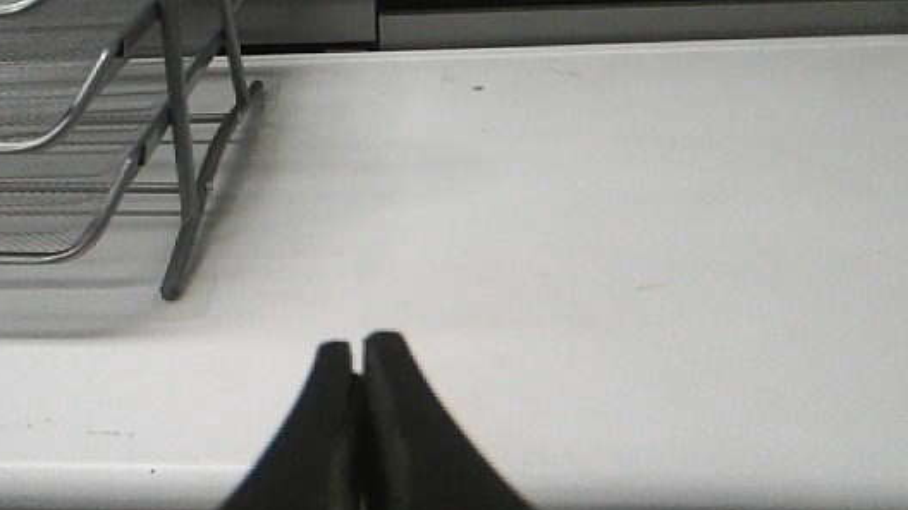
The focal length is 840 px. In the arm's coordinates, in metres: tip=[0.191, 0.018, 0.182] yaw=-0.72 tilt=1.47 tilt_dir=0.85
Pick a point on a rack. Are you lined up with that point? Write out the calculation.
Rack: at (35, 139)
Spot straight below the gripper: below the image
Error right in the image ≈ -0.147 m
Error up in the image ≈ 0.254 m
Image right, in the arm's axes = (cos(yaw), sin(yaw)) = (cos(-0.72), sin(-0.72)) = (0.752, -0.659)
Image up, in the arm's axes = (-sin(yaw), cos(yaw)) = (0.659, 0.752)
Move = error right × image right + error up × image up = -0.147 × (0.752, -0.659) + 0.254 × (0.659, 0.752) = (0.057, 0.288) m
Target = tip + move = (0.191, 0.018) + (0.057, 0.288) = (0.248, 0.306) m
Length of the move = √(0.057² + 0.288²) = 0.294 m
Lined up (within 0.02 m)? 0.294 ≥ 0.02, so no
